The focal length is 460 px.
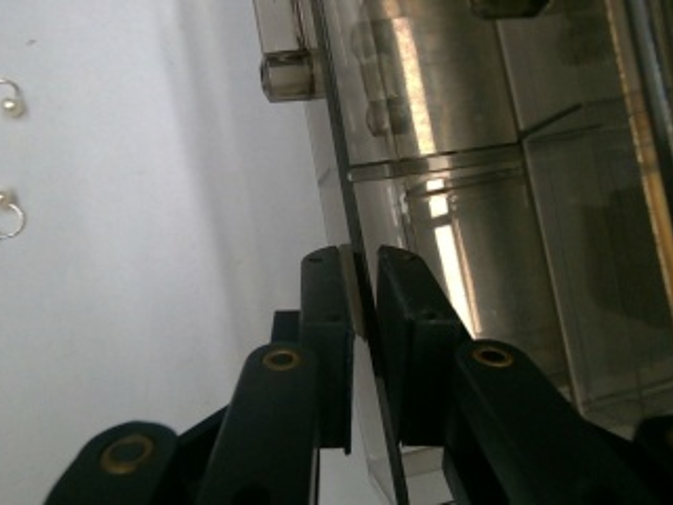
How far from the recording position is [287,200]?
0.507 feet

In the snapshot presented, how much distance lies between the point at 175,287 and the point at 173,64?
0.244ft

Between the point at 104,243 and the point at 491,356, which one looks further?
the point at 104,243

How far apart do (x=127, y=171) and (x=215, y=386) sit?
0.08 meters

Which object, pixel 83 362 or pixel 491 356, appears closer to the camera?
pixel 491 356

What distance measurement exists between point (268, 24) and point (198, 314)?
101 millimetres

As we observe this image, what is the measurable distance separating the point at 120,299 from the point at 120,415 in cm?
3.7

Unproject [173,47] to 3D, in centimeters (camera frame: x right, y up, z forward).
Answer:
(-5.5, 6.9, 15.0)

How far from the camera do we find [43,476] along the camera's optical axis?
0.14 meters

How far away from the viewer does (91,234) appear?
0.14 meters

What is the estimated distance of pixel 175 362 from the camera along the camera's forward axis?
0.15 m

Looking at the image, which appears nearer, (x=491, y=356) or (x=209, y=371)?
(x=491, y=356)

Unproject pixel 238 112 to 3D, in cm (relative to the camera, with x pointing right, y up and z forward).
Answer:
(-3.3, 4.7, 15.3)

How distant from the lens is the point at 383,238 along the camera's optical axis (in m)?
0.15

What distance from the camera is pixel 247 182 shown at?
0.15 meters

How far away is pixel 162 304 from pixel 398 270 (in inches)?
3.50

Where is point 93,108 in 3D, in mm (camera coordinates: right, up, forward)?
(-79, 47, 145)

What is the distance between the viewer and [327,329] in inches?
2.95

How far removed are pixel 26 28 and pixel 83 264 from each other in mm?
79

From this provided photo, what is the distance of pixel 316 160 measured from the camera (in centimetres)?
15.0

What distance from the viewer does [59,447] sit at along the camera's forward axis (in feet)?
0.46
